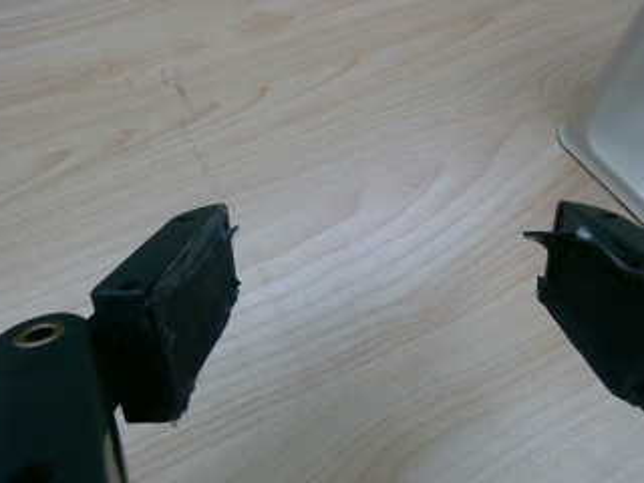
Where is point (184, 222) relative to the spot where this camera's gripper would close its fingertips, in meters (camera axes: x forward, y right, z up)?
(-0.008, -0.045, 0.000)

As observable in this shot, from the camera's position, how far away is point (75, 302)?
0.680 ft

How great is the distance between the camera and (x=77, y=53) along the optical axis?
295 millimetres

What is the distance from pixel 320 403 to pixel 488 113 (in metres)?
0.20

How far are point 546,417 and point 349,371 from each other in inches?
3.32

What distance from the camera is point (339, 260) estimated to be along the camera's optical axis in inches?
8.41

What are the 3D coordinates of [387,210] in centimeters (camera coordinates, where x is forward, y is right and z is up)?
(22.8, 3.5, 1.6)

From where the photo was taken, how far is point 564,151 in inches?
9.64

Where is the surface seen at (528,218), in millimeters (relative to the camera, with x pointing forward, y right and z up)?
(222, 110, 12)

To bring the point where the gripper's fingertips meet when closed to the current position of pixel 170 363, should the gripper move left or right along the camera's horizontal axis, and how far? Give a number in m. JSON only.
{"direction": "left", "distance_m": 0.041}

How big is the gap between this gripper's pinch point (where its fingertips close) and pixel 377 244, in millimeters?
112

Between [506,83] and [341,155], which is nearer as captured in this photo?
[341,155]

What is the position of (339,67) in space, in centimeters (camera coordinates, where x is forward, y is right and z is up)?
(28.5, 1.2, 11.4)

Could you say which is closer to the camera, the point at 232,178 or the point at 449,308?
the point at 449,308

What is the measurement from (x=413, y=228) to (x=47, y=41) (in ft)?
0.89

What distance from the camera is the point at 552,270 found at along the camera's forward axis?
0.10 meters

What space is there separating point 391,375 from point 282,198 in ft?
0.35

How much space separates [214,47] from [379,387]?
0.792ft

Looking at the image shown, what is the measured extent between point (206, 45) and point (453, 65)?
0.544ft

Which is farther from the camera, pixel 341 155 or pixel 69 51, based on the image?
pixel 69 51

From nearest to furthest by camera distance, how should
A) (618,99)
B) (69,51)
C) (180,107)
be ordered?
(618,99)
(180,107)
(69,51)

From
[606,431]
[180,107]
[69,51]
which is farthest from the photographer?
[69,51]

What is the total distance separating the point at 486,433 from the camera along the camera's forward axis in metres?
0.17

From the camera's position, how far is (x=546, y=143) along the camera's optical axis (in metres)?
0.25

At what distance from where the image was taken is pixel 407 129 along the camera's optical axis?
256 millimetres

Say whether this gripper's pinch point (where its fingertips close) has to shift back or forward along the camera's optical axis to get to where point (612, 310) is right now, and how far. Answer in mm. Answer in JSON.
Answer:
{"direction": "back", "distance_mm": 28}

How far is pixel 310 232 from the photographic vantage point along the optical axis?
22.2 cm
